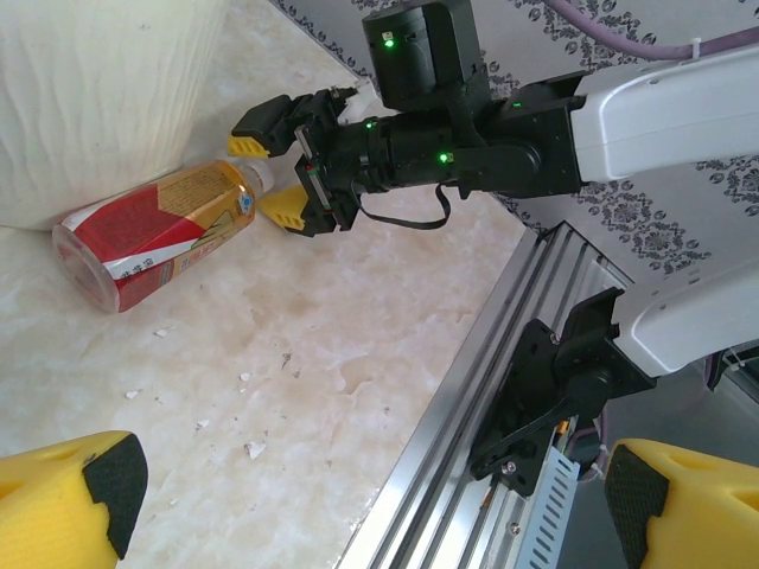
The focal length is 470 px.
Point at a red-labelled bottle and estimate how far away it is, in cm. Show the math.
Position in the image: (154, 237)
Opposite edges: (76, 278), (235, 166)
Size in the image = sqrt((235 - 76)^2 + (278 - 166)^2) = 194 px
Real size ≈ 14.8 cm
Depth = focal length * real size / size in the image = 470 * 14.8 / 194 = 35.9 cm
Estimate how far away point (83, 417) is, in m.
0.312
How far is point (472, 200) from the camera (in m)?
0.620
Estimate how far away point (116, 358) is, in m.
0.339
